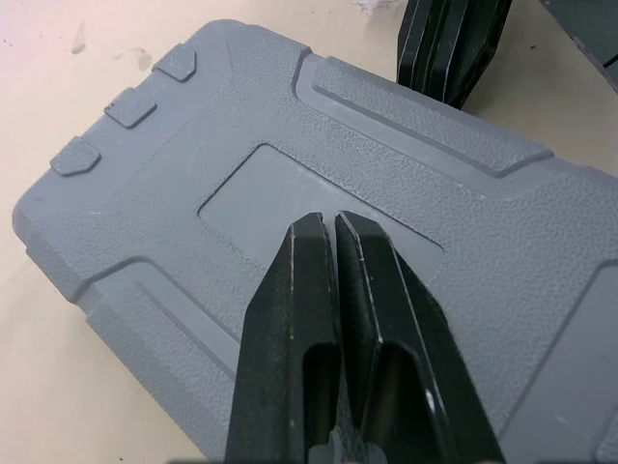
Find the depth of point (x=240, y=127). I need it in centimetres. A rough figure will do. Format: JSON
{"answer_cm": 12}
What is the distance between the camera and point (x=179, y=55)? I need it in centimetres. A rough figure will do. Format: JSON
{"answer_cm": 14}
Point (x=353, y=137) vs point (x=362, y=426): is the first one nearer the camera? Format: JSON
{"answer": false}
How far away from the viewer does point (x=508, y=263) sit? I need it in centimetres. A rough figure will do. Format: JSON
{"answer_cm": 9}
how far away is point (x=508, y=263) from point (x=240, y=127)
I need it in centimetres. A rough figure will do. Format: JSON
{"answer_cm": 9}
Measure the straight-line distance from point (x=182, y=294) to point (x=179, y=55). I need it in centimetres. A rough figure will do. Format: JSON
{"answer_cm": 9}
For my depth test, please say which of point (x=182, y=294) and point (x=376, y=231) is the farther object. Format: JSON
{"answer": "point (x=182, y=294)"}
How far do you reckon point (x=362, y=426) is from point (x=376, y=231)? I need it in centimetres. A rough figure will do. Format: JSON
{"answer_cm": 4}
